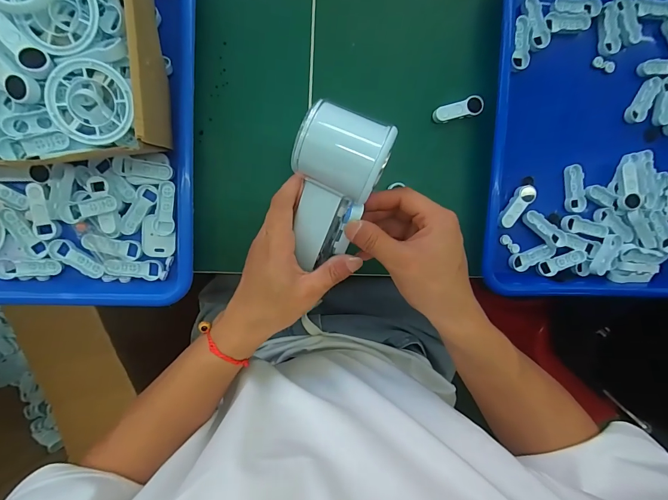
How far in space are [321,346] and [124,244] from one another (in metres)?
0.230

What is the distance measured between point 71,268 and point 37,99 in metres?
0.149

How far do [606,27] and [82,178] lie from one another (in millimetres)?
527

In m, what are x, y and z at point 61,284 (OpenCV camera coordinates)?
(-0.248, 0.032, 0.313)

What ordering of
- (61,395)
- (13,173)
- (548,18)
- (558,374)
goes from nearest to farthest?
(13,173) < (548,18) < (61,395) < (558,374)

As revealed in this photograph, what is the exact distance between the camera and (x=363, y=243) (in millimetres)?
262

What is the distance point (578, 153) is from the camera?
0.364m

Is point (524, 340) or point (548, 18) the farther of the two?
point (524, 340)

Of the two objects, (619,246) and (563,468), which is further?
(619,246)

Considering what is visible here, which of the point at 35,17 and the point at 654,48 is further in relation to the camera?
the point at 654,48

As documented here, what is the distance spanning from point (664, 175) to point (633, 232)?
2.72 inches

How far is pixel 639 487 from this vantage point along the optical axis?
0.236 meters

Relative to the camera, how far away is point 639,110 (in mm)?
363

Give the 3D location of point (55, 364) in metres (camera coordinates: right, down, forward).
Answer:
(-0.462, 0.190, 0.569)

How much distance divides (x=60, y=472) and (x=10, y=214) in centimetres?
21.9

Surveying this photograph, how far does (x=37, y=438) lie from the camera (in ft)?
2.200

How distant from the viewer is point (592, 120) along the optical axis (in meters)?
0.364

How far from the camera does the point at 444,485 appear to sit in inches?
7.77

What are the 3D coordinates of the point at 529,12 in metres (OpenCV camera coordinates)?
(0.192, -0.234, 0.338)

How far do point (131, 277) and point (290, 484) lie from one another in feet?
0.783

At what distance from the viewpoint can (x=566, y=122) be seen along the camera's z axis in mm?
362

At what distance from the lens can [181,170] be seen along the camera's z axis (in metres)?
0.304

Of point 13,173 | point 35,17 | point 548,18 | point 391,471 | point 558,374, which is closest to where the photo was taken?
point 391,471
